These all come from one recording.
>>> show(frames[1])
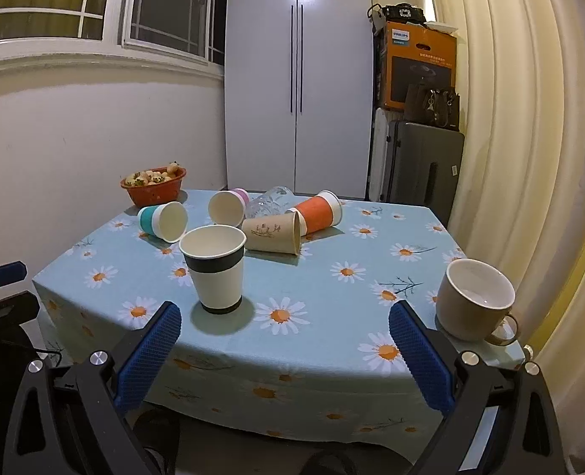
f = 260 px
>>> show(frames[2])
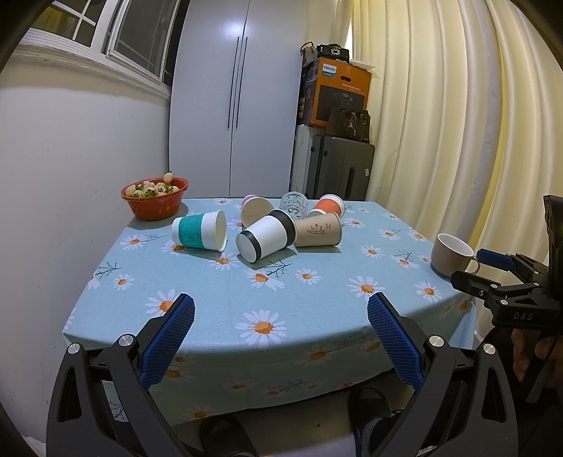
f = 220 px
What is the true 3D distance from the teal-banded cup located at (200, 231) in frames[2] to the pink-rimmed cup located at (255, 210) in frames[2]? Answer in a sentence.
I get 14.5 cm.
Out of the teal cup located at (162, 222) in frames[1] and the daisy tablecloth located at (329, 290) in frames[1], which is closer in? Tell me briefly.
The daisy tablecloth, by the look of it.
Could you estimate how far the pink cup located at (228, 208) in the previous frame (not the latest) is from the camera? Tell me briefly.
About 49.7 cm from the camera.
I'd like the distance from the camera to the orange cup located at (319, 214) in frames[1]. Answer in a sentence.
The camera is 46.8 cm from the orange cup located at (319, 214) in frames[1].
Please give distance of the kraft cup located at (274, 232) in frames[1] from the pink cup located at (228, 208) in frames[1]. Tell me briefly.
Roughly 14.9 cm.
